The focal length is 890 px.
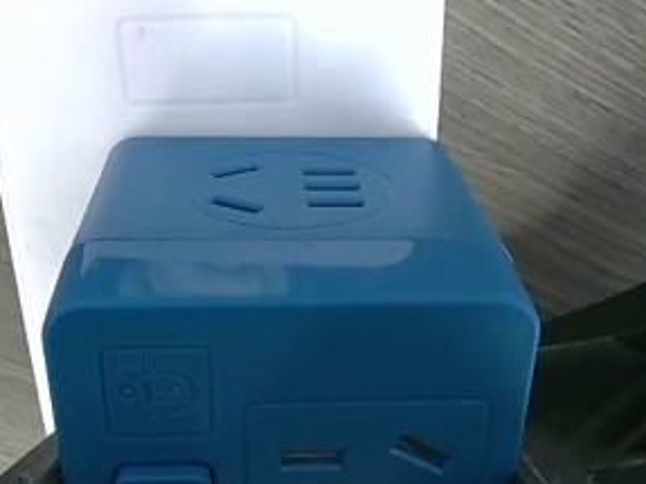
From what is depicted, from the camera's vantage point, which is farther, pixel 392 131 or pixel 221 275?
pixel 392 131

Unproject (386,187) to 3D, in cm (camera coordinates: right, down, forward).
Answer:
(0.9, -0.8, 13.2)

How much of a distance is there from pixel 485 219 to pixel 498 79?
0.422ft

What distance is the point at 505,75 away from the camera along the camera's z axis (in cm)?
24.4

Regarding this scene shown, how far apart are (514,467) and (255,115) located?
0.073 meters

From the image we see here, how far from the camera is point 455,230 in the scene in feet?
0.392

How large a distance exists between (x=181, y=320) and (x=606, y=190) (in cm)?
18.7

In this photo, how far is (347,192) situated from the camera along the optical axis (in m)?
0.130

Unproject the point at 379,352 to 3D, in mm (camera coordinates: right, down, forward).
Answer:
(7, 13, 104)

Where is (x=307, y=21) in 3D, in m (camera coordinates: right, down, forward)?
(-0.003, -0.035, 0.146)

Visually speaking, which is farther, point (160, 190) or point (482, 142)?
point (482, 142)

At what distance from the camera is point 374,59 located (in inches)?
5.88

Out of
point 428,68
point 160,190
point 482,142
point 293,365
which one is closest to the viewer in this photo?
point 293,365

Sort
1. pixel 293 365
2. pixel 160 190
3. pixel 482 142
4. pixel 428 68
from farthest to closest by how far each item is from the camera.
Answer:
pixel 482 142 → pixel 428 68 → pixel 160 190 → pixel 293 365

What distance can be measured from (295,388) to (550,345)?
0.111 meters

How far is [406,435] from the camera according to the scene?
11.0 cm

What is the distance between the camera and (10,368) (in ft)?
0.766

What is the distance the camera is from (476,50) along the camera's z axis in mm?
240

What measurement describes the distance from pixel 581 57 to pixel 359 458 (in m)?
0.170

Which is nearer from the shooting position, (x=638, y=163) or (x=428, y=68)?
(x=428, y=68)

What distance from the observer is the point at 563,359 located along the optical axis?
0.201 metres

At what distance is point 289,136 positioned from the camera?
0.153 meters
